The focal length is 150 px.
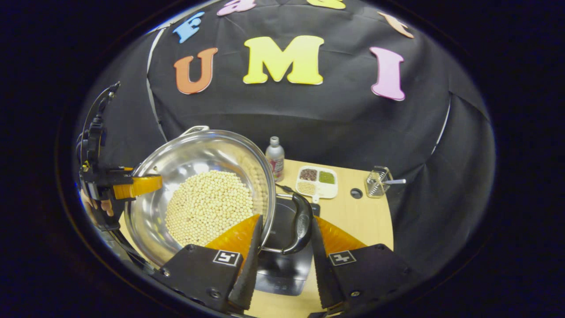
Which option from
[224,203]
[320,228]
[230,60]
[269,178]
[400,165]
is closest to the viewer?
[320,228]

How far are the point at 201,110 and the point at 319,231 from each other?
2.768 ft

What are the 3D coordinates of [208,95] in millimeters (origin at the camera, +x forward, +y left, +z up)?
(601, 401, 401)

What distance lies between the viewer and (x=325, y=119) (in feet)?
1.980

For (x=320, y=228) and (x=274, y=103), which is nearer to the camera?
(x=320, y=228)

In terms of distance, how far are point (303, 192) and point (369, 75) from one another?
0.619 m

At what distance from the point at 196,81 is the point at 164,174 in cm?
64.8

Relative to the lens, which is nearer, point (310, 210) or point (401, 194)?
point (310, 210)

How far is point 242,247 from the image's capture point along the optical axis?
0.258 ft

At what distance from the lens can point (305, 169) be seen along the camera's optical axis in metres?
0.593

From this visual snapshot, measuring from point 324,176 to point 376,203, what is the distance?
0.823 feet

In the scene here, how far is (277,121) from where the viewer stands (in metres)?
0.662

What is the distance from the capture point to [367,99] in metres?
0.485

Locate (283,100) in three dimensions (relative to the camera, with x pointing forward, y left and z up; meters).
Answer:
(0.588, 0.000, 0.315)

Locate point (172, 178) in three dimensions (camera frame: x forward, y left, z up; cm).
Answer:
(21.9, 22.3, -3.6)

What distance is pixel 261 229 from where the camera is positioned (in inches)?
4.72

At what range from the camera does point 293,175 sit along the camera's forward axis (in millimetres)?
582

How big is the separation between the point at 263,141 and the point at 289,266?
2.159ft

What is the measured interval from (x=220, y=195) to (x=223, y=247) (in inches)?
5.60

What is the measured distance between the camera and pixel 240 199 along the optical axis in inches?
7.89

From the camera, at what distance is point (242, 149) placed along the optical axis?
0.666ft

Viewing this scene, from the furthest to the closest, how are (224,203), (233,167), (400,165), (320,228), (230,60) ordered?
(400,165) → (230,60) → (233,167) → (224,203) → (320,228)

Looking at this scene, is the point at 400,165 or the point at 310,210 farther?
the point at 400,165
